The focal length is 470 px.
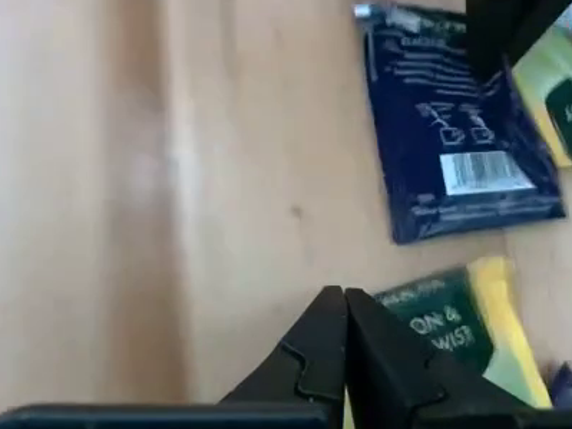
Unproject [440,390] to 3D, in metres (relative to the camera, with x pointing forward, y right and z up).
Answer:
(0.059, 0.020, -0.023)

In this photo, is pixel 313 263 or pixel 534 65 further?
pixel 534 65

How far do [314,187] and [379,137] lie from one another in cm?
2.5

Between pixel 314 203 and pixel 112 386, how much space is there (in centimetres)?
6.3

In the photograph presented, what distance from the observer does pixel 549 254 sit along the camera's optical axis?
0.465ft

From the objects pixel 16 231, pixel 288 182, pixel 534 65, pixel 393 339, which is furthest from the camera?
pixel 534 65

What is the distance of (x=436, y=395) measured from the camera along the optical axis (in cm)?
5.8

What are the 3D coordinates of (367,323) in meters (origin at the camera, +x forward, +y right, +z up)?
(0.083, 0.015, -0.020)

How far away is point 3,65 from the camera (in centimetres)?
10.7

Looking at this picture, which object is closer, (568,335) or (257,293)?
(257,293)

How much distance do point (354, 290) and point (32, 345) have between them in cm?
6.7

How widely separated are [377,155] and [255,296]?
0.05 meters

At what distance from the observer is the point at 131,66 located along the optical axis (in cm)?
11.5

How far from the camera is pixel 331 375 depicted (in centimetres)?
6.5

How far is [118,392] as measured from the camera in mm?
97

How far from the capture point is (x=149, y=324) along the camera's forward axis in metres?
0.10

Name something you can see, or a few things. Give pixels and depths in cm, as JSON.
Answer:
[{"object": "yellow lemon packet", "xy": [456, 330], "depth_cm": 12.1}, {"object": "dark blue packet", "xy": [456, 148], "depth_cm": 13.4}]

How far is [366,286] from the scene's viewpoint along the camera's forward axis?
0.394 feet
